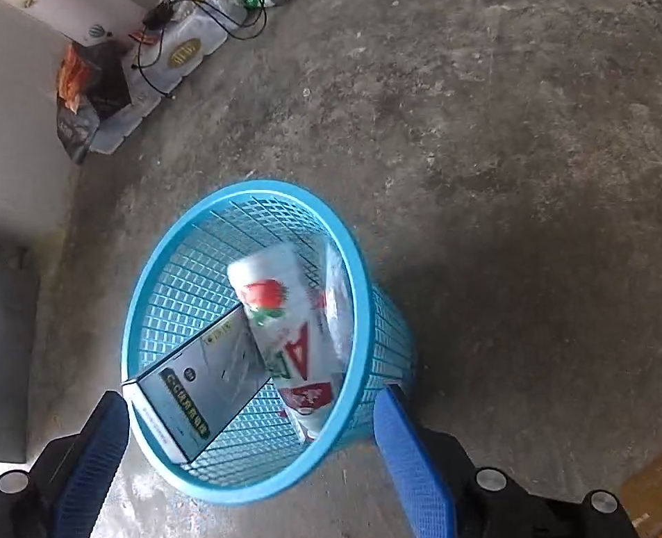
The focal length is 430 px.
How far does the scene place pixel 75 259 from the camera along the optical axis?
0.940 metres

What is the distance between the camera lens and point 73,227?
1.000 m

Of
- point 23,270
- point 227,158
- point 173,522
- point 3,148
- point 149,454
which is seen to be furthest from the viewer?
point 23,270

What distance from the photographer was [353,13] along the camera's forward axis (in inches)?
25.95

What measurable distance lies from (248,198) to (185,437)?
201 mm

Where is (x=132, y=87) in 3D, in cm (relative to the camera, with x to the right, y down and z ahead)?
(-43.6, -42.5, 84.1)

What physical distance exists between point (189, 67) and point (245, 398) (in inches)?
31.70

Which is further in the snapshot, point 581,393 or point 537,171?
point 537,171

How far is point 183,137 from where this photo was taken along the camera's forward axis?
81.2cm

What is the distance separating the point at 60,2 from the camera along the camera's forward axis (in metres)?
0.730

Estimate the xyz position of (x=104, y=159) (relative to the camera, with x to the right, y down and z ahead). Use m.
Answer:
(-0.594, -0.304, 1.004)

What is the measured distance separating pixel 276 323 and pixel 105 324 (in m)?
0.596

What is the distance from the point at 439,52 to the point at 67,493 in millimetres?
634

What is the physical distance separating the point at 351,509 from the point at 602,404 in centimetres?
29.3

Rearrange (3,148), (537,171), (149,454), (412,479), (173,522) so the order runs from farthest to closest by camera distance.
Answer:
(3,148)
(173,522)
(537,171)
(149,454)
(412,479)

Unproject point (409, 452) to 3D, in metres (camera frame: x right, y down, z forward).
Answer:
(0.020, 0.043, 0.095)

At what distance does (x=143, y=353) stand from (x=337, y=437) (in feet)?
0.753

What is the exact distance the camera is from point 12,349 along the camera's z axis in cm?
91.0

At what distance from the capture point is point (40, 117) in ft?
3.237

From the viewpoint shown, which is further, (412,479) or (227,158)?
(227,158)

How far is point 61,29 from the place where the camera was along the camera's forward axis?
79.9 cm

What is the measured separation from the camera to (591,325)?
366 millimetres

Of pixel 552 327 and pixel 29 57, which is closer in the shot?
pixel 552 327
